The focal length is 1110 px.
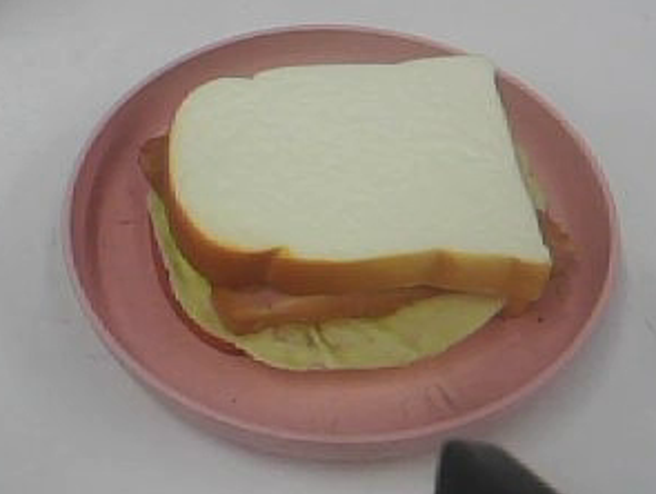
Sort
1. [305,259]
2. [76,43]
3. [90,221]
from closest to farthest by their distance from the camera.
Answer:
[305,259] → [90,221] → [76,43]

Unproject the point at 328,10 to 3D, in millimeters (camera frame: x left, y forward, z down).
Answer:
(0, 557, -118)

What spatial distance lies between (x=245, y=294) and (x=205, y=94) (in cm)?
8.8

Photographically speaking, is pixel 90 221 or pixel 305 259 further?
pixel 90 221

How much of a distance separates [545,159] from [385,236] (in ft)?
0.340

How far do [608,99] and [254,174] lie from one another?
0.650 ft

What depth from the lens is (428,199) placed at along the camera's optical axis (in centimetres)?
40.7

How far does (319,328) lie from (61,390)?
0.099 metres

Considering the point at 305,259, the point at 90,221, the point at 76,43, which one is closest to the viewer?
the point at 305,259

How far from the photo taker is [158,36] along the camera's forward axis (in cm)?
53.6

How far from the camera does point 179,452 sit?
39.4 centimetres

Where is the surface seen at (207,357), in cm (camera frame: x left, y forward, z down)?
(4.4, 40.9, 4.1)

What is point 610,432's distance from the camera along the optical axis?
0.415 meters

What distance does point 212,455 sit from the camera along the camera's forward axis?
0.394 m

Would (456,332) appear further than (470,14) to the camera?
No

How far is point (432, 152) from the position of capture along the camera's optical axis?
16.60 inches

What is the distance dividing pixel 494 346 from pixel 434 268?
0.043m

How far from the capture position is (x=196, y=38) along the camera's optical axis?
537mm

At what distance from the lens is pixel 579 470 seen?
1.326 feet

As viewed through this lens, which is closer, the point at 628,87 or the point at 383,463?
the point at 383,463

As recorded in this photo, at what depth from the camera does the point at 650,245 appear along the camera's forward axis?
0.473 m

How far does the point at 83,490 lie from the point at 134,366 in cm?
4.7

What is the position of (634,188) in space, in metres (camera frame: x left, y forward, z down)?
(-0.128, 0.494, -0.025)
